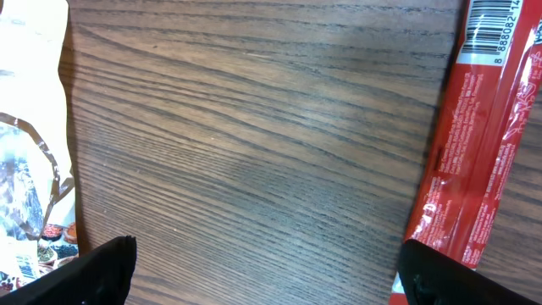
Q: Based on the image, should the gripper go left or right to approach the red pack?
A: right
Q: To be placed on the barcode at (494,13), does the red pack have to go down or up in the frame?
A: up
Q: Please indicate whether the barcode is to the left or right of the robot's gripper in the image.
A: right
